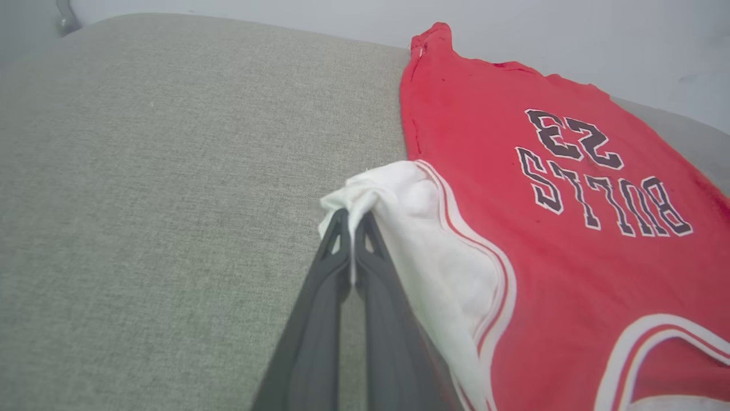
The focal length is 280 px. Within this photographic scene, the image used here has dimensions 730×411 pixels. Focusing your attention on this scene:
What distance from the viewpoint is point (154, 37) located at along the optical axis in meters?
0.306

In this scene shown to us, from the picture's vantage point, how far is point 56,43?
0.283m

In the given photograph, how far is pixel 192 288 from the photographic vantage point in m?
0.143

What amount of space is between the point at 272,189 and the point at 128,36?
0.295 metres

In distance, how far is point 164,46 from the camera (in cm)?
29.1

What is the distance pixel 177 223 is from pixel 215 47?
0.237m

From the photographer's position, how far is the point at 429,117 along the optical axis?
0.261 meters

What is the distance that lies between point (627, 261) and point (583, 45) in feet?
1.971

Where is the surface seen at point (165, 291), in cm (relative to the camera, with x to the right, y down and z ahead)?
(-10.0, 4.9, 14.0)

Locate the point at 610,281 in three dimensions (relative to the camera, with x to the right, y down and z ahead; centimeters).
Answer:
(16.3, 5.5, 17.5)

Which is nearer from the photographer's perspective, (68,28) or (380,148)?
(380,148)

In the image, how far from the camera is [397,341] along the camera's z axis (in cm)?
6.0

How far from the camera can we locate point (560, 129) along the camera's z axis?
28.8 cm

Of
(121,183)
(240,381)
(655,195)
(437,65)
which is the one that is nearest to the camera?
(240,381)

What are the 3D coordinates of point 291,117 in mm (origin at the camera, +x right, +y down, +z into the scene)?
(-59, -66, 233)

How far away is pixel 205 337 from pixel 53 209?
0.402ft

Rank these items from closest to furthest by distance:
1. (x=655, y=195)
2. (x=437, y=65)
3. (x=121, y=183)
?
1. (x=121, y=183)
2. (x=655, y=195)
3. (x=437, y=65)

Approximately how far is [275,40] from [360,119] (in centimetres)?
19.2

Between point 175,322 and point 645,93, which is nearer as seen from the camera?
point 175,322

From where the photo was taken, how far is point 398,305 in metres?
0.067

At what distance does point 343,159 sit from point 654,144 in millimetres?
373

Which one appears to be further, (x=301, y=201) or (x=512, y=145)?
(x=512, y=145)

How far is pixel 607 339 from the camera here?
15.0 centimetres
